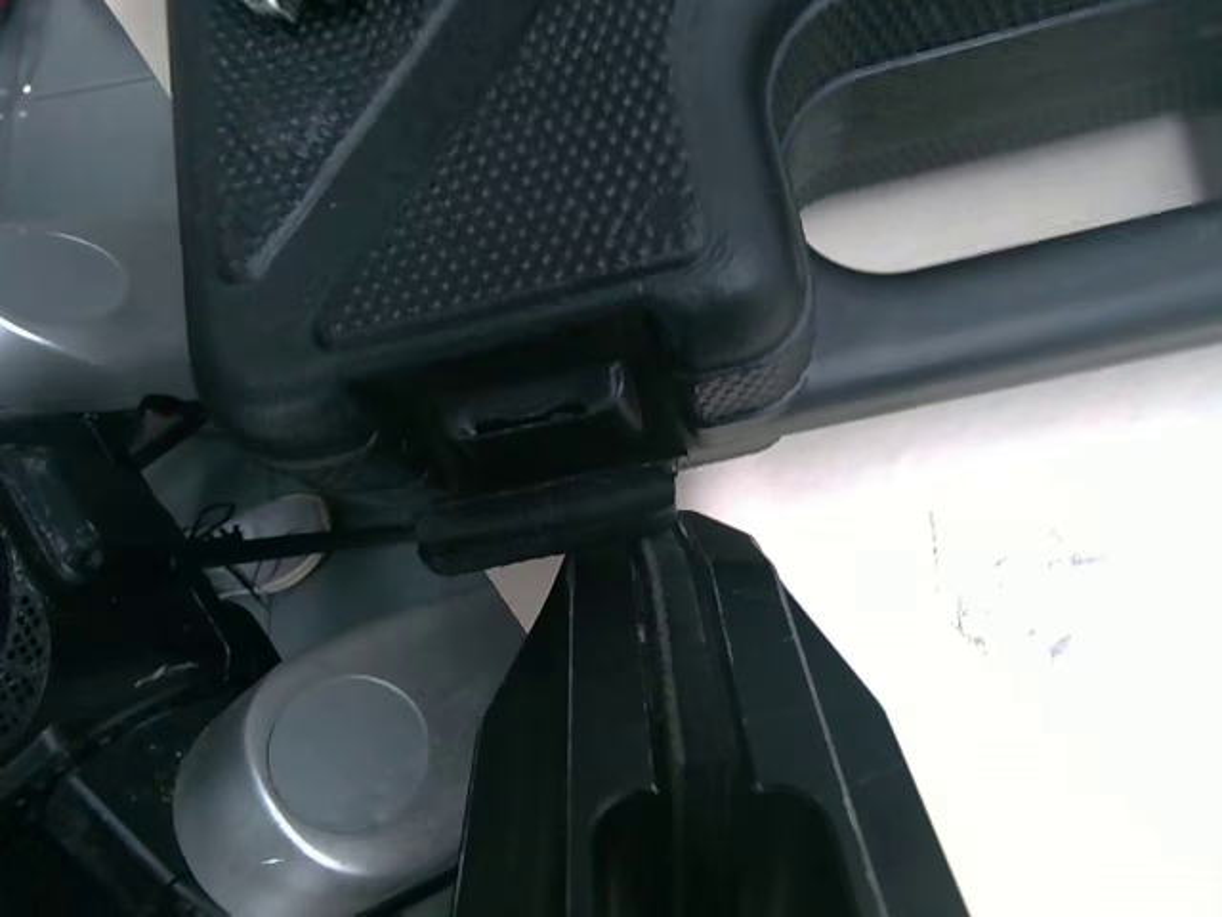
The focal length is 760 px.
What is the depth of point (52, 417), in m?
0.27
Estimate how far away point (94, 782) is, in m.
0.23
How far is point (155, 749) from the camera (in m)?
0.23
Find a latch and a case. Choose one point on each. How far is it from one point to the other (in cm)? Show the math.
Latch: pixel (543, 405), depth ≈ 6.3 cm
Case: pixel (518, 190), depth ≈ 6.0 cm
Gap in the image plane ≈ 1.7 cm
Depth gap = 6.3 − 6.0 = 0.3 cm
Distance = √(gap in the image plane² + depth gap²) = √(1.7² + 0.3²) = 1.7 cm
